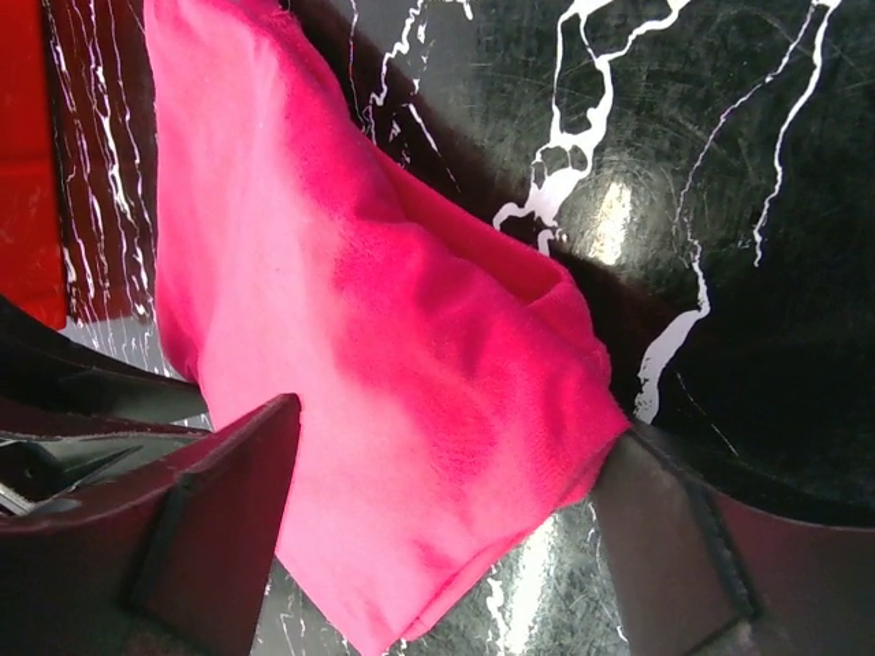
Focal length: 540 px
Distance from the end of the fingers to the pink cloth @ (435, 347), please. 2.5 cm
